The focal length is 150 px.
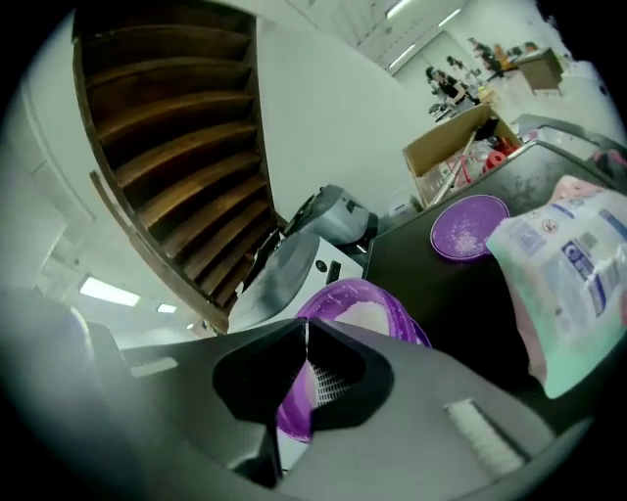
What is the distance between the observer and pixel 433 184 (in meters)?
0.585

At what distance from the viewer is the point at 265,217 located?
187.1cm

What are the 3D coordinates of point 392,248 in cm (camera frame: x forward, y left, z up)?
(38.7, -22.8, -0.5)

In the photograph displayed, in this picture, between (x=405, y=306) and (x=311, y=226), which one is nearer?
(x=405, y=306)

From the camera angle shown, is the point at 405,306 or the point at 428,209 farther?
the point at 428,209

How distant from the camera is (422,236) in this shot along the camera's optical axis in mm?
311

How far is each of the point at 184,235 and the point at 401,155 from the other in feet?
5.673

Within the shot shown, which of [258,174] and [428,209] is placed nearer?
[428,209]

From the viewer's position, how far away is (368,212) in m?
1.153

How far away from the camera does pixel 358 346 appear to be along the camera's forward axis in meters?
0.065

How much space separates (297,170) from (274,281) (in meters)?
1.226

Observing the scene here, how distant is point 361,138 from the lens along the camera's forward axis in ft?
3.135

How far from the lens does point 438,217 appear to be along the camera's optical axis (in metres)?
0.281

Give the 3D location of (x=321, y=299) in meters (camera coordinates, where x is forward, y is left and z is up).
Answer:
(0.201, -0.015, -0.075)

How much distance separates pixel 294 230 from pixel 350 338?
98.4 centimetres

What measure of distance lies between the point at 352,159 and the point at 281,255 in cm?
104.2

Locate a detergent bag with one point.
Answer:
(578, 275)

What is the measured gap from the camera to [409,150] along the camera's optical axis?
1.814 ft
